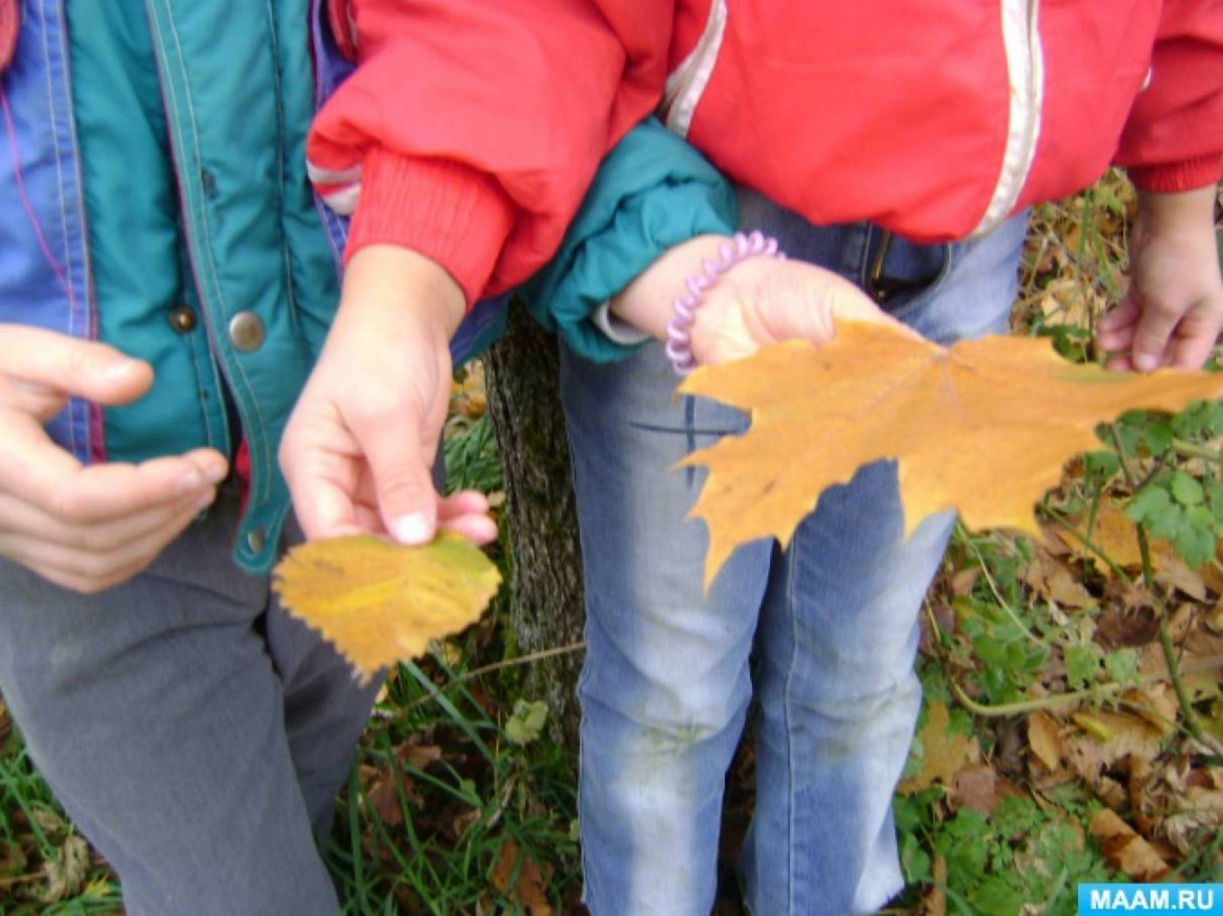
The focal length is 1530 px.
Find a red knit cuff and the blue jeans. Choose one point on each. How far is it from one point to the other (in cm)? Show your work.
Red knit cuff: at (433, 214), depth ≈ 65.7 cm
Blue jeans: at (767, 604), depth ≈ 90.9 cm
Gap in the image plane ≈ 25.5 cm
Depth gap = 90.9 − 65.7 = 25.2 cm
Distance = √(gap in the image plane² + depth gap²) = √(25.5² + 25.2²) = 35.9 cm
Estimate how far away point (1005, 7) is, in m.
0.663
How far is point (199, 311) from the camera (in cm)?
68.3
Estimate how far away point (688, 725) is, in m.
0.856
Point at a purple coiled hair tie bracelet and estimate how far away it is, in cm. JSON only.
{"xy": [700, 289], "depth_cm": 66.2}
